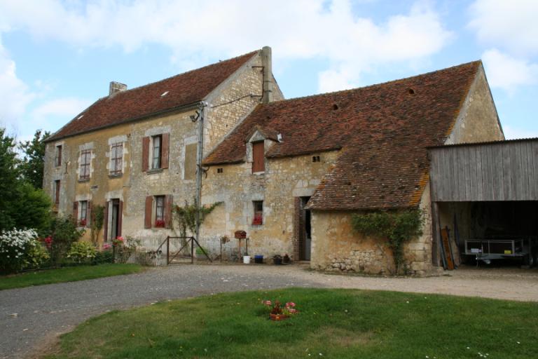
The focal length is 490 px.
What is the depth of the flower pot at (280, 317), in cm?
712.5
